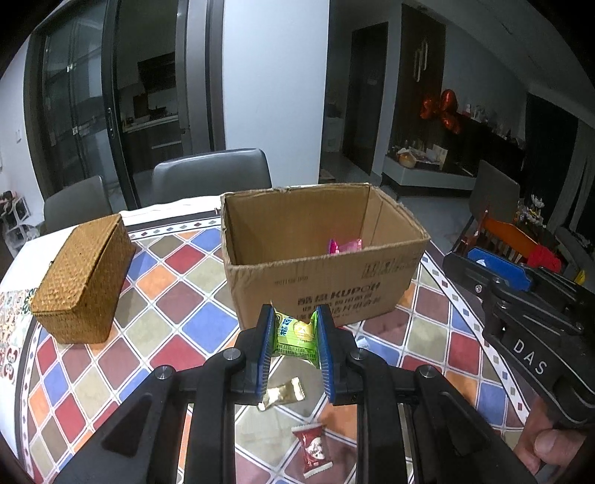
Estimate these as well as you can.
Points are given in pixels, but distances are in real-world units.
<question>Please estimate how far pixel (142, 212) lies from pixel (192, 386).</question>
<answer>662 millimetres</answer>
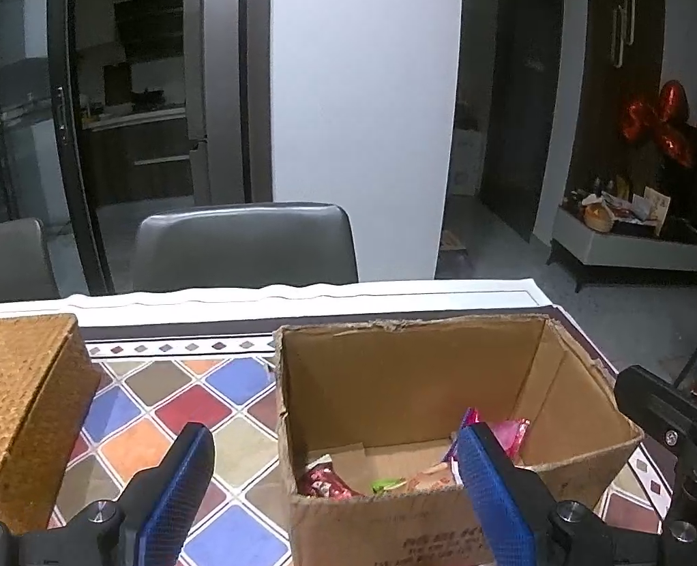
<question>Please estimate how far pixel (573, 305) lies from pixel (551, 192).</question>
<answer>802 millimetres</answer>
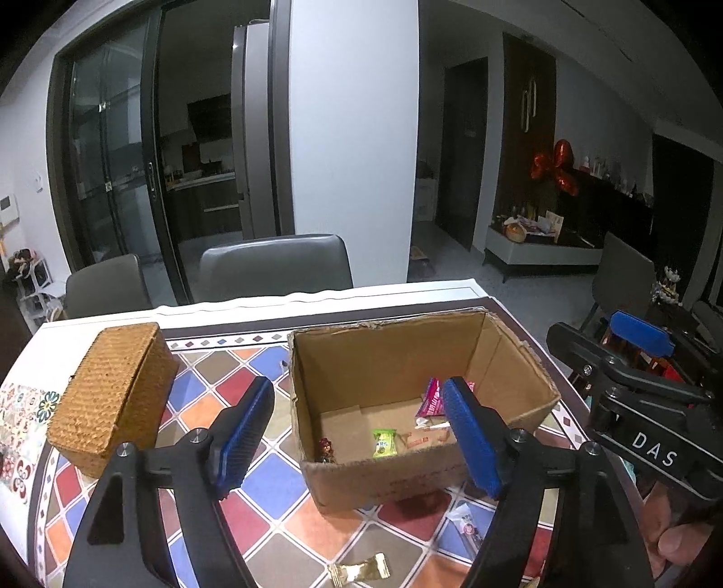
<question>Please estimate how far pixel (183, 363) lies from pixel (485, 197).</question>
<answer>2654 millimetres</answer>
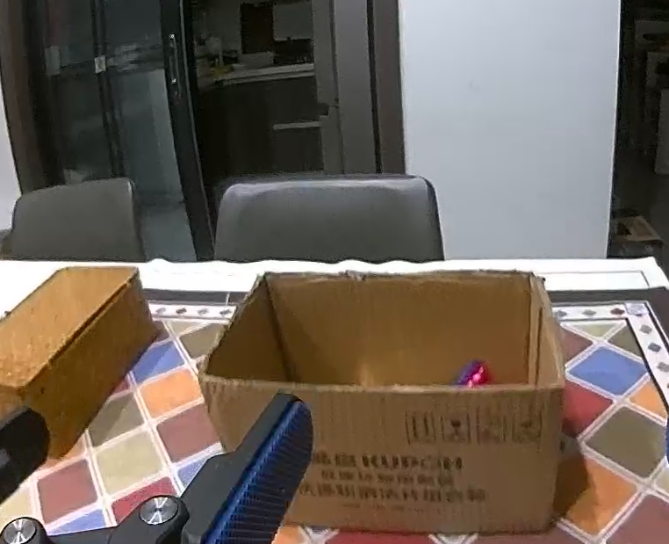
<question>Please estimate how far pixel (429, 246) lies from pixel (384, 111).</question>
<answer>761 millimetres</answer>
